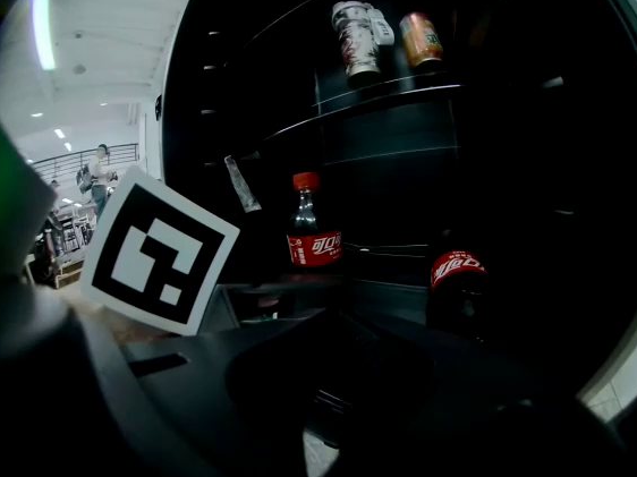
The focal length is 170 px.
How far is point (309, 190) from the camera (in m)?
0.172
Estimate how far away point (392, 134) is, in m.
0.301
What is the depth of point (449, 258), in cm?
16.4
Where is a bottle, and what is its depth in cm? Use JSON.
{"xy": [314, 238], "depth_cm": 16.4}
